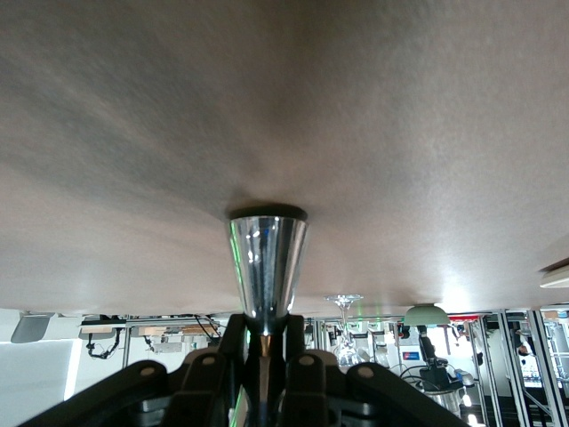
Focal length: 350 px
I want to know how far the shiny conical metal cup at pixel <267, 267> is from the camera. Give it in millimeters. Digits only.
Answer:
138
Checking: how far is the spot at pixel <221, 126> from my camera right now? Give it in millimeters. Digits only.
Answer:
88
Give me the direct distance from the spot at pixel <219, 262> to the spot at pixel <398, 173>. Give it in millimeters. Digits only.
Answer:
178
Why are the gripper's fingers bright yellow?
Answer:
The gripper's fingers aren't yellow; they're black.
How far are the spot at pixel <221, 126> and the shiny conical metal cup at pixel <267, 267> from each other? Give it in millimeters. Digits only.
Answer:
66
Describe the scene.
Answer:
The view is upside down, with a plain greyish-brown tabletop filling the upper part of the photo. A black gripper holds a shiny, tapered metal cup at the table, with a clear stemmed glass and a pale green rounded bowl farther back. Behind them is a bright workspace with metal frames, cables and equipment.
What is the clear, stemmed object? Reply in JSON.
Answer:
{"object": "stemmed glass"}
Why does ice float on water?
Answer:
Ice floats because it is less dense than liquid water.
